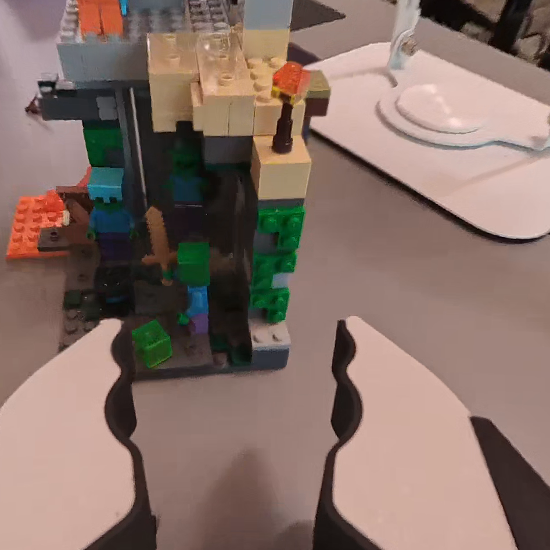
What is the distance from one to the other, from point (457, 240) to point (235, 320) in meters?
0.140

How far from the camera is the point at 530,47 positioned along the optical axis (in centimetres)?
227.4

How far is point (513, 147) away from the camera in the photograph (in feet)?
1.139

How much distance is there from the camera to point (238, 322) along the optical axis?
21.1 cm

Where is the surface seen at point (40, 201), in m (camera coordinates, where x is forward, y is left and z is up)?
(0.260, 0.131, 0.039)

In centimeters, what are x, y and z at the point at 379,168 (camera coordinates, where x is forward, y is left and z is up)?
(31.4, -6.3, 6.3)

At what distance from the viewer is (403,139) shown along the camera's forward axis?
0.343m

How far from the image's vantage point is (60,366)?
3.87 inches

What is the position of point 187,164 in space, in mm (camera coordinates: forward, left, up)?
(218, 41, 48)

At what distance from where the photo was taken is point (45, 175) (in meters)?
0.285

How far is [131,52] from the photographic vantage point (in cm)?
18.2

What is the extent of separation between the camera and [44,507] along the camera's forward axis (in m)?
0.064

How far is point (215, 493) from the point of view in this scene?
0.516ft
